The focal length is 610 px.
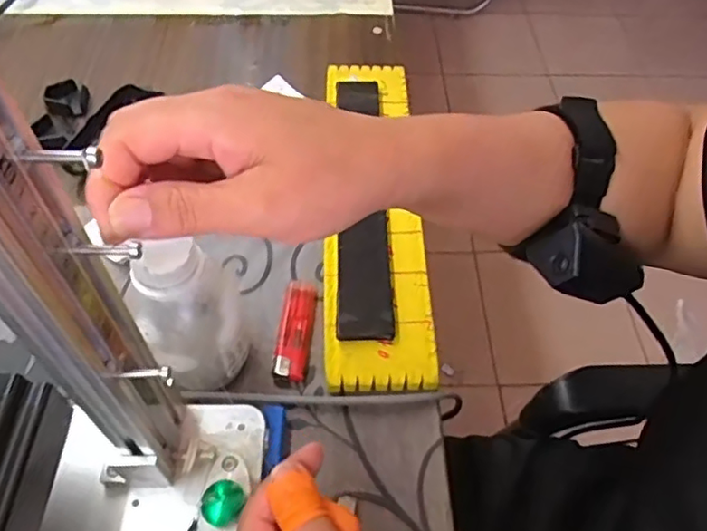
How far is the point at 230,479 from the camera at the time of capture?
350 mm

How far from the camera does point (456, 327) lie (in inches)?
43.60

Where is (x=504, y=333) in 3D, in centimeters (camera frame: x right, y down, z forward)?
(27.7, 12.3, 110.9)

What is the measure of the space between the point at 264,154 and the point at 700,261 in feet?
0.917

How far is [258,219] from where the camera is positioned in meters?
0.241

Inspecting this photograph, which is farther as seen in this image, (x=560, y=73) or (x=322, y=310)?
(x=560, y=73)

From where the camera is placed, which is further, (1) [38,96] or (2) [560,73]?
(2) [560,73]

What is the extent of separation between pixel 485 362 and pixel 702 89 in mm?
1054

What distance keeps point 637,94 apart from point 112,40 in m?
1.396

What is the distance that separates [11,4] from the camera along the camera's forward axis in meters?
0.675

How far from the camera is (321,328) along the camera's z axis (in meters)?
0.460

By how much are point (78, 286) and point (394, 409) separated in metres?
0.249

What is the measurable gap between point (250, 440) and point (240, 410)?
0.021 m

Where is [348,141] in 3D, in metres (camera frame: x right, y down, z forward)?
(-0.002, -0.053, 0.255)

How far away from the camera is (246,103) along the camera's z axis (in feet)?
0.798

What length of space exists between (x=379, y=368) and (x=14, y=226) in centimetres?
28.3

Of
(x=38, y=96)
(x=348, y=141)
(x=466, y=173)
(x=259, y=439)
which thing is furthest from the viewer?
(x=38, y=96)

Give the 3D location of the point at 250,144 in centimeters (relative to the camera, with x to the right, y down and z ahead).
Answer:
(-4.1, -4.8, 23.8)

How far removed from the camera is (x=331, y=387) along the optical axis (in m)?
0.426

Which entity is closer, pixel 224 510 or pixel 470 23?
pixel 224 510

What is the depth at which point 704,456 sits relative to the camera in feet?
0.776

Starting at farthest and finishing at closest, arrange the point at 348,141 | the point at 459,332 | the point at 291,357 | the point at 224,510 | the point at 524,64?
1. the point at 524,64
2. the point at 459,332
3. the point at 291,357
4. the point at 224,510
5. the point at 348,141

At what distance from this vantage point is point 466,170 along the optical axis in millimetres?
285
